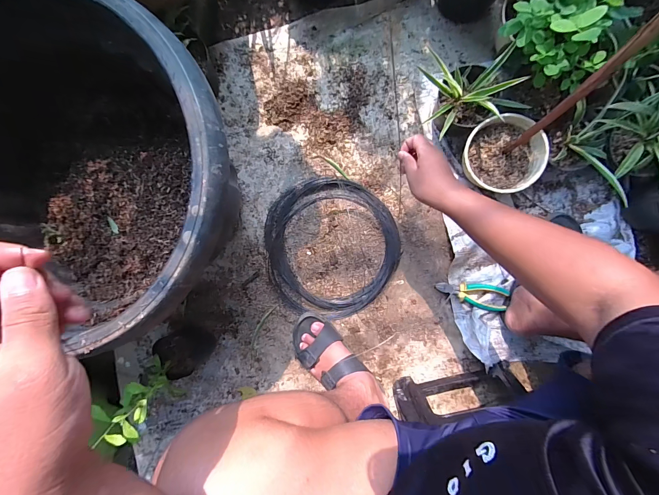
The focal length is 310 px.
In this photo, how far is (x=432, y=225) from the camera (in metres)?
0.728

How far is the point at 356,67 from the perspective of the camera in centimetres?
71.4

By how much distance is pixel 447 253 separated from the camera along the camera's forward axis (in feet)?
2.377

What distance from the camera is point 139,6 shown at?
37.7 cm

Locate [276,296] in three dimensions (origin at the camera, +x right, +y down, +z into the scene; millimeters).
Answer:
(-127, 116, 746)

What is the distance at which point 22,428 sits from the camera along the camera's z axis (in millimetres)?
148

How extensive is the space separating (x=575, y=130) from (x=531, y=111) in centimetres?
9.7

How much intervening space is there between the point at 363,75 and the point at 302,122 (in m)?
0.175

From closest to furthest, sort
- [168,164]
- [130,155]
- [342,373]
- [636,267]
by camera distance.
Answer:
[636,267], [168,164], [130,155], [342,373]

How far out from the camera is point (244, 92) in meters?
0.734

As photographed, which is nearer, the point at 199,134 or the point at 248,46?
the point at 199,134

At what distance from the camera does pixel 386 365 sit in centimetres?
74.5

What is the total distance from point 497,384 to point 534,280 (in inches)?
17.95

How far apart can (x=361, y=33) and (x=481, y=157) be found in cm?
39.2

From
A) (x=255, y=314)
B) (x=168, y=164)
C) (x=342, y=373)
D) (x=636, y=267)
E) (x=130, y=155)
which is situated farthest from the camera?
(x=255, y=314)

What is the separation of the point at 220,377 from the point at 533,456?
701mm

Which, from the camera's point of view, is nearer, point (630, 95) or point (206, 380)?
point (630, 95)

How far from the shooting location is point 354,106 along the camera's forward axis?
28.36 inches

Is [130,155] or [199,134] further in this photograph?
[130,155]

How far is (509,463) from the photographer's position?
22.2 cm

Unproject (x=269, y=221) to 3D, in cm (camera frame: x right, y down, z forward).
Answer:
(-14.1, -6.1, 73.9)

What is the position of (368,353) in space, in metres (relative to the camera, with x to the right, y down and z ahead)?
(0.093, 0.254, 0.747)

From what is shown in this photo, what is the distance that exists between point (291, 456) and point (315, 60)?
2.484 ft
